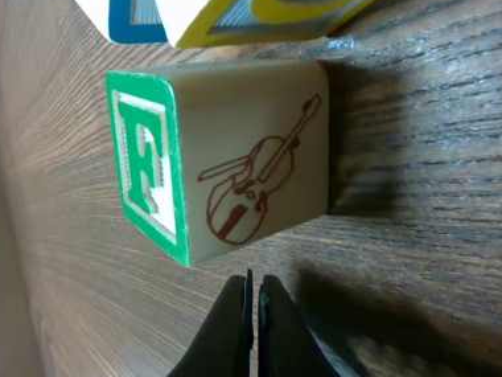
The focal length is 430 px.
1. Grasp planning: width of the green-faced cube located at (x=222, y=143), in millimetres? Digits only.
40
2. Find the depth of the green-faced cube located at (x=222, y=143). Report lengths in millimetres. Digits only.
65
